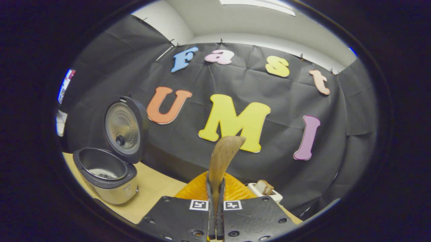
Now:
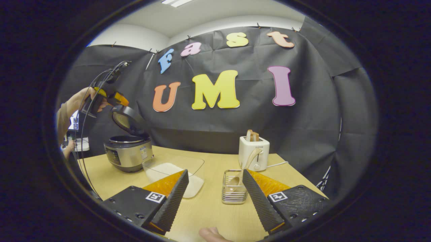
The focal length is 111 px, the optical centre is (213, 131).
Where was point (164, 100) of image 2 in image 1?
[164, 108]
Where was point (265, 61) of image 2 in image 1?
[300, 104]
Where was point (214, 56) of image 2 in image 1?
[247, 77]
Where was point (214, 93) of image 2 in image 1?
[235, 127]
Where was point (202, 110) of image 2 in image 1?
[211, 142]
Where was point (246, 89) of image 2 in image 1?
[272, 134]
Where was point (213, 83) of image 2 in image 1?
[237, 113]
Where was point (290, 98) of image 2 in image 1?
[309, 154]
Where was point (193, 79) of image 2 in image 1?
[212, 97]
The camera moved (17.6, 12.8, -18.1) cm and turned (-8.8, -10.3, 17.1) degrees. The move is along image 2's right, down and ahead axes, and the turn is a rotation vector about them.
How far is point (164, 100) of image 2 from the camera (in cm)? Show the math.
Same point in image 1: (164, 108)
Lens distortion: too large to triangulate
Depth ≈ 88.6 cm
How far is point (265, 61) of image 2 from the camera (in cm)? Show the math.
Same point in image 1: (300, 104)
Lens distortion: too large to triangulate
Depth ≈ 55.9 cm
